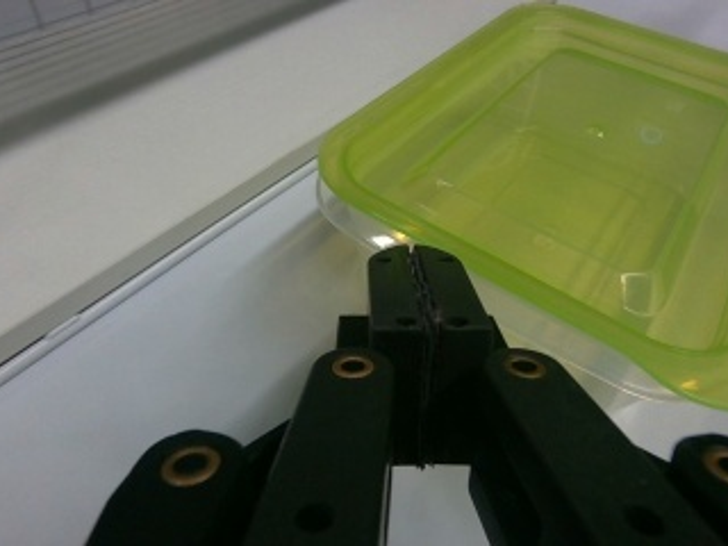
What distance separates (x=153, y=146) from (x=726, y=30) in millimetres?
349

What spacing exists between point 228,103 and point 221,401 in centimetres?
12.7

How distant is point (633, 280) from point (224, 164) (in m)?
0.150

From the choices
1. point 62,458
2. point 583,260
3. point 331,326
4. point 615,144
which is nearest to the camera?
point 62,458

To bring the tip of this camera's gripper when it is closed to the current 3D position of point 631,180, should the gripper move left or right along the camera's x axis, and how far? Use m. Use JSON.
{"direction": "right", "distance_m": 0.098}

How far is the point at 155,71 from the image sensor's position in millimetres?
217

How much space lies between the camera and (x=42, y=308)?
0.442ft

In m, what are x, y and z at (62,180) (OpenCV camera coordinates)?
(-0.103, -0.031, 0.167)

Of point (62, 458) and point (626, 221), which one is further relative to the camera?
point (626, 221)

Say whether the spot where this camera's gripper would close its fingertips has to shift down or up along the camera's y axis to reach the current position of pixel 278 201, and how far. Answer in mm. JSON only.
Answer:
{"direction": "up", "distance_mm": 35}

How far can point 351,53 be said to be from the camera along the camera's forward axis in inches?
9.33

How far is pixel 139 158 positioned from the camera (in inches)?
6.99

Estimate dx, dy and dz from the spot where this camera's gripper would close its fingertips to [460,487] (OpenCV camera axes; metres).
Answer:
(0.014, 0.045, 0.007)

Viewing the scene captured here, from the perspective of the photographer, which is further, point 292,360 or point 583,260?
point 583,260

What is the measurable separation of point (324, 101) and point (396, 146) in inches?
2.18

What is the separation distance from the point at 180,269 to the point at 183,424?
0.055 meters

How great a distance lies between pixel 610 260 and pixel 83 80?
0.735 ft

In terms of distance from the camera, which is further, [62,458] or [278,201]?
[278,201]

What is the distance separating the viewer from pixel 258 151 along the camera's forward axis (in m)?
0.184

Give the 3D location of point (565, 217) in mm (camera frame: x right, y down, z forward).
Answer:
(76, -21, 186)

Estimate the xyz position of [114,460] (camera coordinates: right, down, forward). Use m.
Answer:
(-0.062, 0.047, 0.123)

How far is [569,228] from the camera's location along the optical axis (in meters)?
0.182

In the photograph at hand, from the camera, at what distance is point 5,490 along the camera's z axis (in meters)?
0.117

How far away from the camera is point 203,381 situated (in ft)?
0.454

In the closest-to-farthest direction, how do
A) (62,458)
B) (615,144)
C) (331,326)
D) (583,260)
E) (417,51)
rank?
(62,458)
(331,326)
(583,260)
(615,144)
(417,51)

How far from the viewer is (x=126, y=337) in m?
0.146

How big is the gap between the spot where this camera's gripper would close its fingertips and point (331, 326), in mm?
44
